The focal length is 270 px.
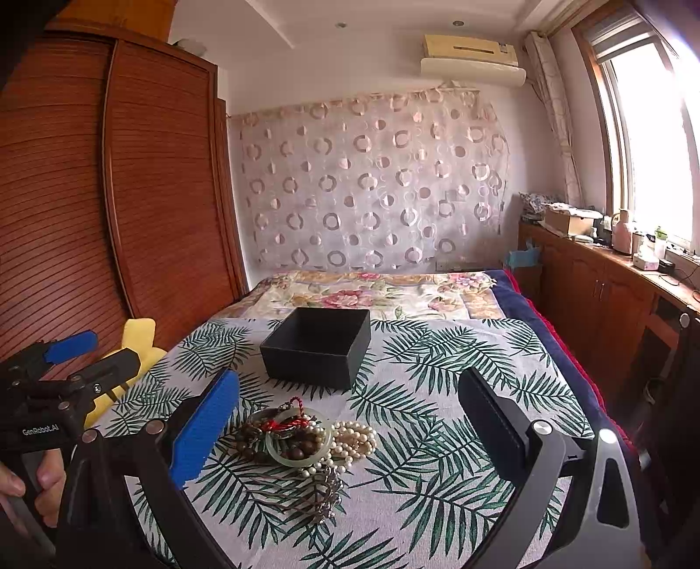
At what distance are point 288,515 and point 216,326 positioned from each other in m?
0.456

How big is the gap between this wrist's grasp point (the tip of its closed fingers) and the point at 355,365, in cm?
22.6

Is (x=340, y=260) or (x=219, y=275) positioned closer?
(x=219, y=275)

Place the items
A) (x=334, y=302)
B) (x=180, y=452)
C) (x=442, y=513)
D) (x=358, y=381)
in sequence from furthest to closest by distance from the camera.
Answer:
(x=334, y=302) > (x=358, y=381) > (x=442, y=513) > (x=180, y=452)

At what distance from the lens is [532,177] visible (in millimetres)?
1709

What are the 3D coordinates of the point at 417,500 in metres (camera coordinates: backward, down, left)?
(-0.184, 0.182, -0.061)

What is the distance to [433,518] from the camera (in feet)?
0.535

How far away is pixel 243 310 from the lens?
1171mm

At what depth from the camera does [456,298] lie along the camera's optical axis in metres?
1.211

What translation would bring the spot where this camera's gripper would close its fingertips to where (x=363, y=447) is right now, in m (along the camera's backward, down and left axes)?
(-0.115, 0.119, -0.015)

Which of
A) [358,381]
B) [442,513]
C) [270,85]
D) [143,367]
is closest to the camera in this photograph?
[442,513]

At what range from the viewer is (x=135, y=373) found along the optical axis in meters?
0.124

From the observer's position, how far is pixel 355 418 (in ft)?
0.954

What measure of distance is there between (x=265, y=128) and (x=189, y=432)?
249.2cm

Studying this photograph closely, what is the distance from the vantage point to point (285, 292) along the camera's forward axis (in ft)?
4.596

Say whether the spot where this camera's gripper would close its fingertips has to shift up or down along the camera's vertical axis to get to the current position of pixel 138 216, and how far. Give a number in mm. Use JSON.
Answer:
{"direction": "up", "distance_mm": 338}

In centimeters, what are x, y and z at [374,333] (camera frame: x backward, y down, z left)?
(-46.3, 6.6, -4.5)

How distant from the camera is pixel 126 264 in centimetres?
72.6

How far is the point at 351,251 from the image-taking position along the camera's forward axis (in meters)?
2.253

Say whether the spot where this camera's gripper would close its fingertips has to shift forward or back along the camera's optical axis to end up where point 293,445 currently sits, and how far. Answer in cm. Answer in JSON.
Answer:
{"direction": "forward", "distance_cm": 11.3}

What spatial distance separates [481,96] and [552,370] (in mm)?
2269

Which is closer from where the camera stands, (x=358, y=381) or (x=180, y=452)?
(x=180, y=452)

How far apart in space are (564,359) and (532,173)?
1.811 m

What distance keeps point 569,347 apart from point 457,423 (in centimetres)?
150.9

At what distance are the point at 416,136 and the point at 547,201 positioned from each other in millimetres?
1143

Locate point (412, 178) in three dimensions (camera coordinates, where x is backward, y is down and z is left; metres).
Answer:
(-1.942, -0.919, -0.502)

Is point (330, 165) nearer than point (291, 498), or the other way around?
point (291, 498)
